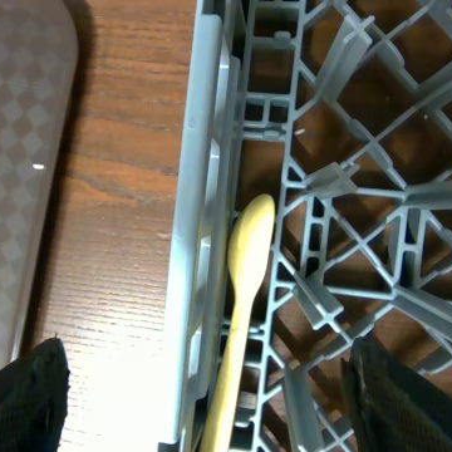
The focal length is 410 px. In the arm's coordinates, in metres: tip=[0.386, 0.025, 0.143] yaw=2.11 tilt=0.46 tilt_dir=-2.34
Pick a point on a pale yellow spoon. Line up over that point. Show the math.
Pale yellow spoon: pixel (247, 255)
Where the gripper would land: (231, 293)
Offset right in the picture ~ 0.009 m
Offset up in the picture ~ 0.020 m
Picture right, in the arm's axes = (cos(yaw), sin(yaw)) = (cos(2.11), sin(2.11)) = (-0.513, 0.858)
Picture up, in the arm's axes = (-sin(yaw), cos(yaw)) = (-0.858, -0.513)
Move = offset right * picture right + offset up * picture up = 0.009 * (-0.513, 0.858) + 0.020 * (-0.858, -0.513) = (-0.022, -0.003) m
Goal = tip + move = (0.386, 0.025) + (-0.022, -0.003) = (0.364, 0.022) m
Length of the move = sqrt((-0.022)**2 + (-0.003)**2) = 0.022 m
Lined up to begin with (within 0.02 m)? 0.022 >= 0.02, so no
